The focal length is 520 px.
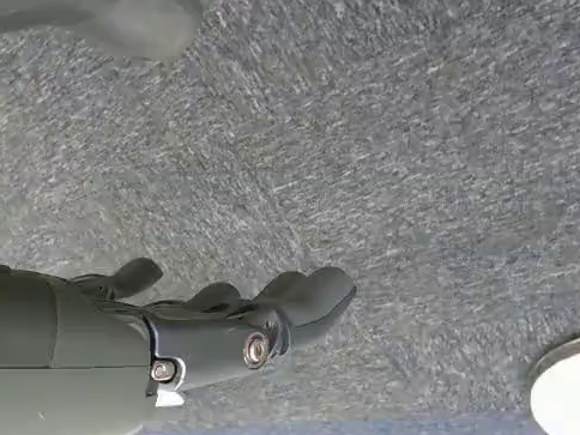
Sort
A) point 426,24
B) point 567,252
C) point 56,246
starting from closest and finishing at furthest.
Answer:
point 426,24 < point 567,252 < point 56,246

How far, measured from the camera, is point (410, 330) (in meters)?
0.938

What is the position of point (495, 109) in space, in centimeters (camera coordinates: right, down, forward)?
(24.6, -13.2, 67.3)

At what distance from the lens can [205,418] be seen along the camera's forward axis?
130.7cm

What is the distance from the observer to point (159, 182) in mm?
859

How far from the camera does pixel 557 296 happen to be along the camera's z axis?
82.6 centimetres

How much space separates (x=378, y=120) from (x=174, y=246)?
443 mm

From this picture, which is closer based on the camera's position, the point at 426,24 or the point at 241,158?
the point at 426,24

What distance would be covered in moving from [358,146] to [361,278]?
25.1cm

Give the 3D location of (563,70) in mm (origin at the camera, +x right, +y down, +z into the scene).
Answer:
(304, -167, 633)

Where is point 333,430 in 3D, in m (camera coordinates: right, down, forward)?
(0.094, 0.481, 1.196)

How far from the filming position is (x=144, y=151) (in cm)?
82.6

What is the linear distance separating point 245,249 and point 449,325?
363 millimetres

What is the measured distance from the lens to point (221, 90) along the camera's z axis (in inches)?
28.68

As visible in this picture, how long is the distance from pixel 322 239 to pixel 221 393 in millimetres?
569

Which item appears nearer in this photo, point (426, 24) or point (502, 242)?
point (426, 24)

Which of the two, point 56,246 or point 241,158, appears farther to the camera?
point 56,246

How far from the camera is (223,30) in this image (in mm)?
673

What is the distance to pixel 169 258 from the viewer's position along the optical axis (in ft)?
3.182

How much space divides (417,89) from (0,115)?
0.684 meters

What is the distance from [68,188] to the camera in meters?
0.916

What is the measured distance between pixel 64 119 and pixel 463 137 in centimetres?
60.8

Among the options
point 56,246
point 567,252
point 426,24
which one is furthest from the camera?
point 56,246
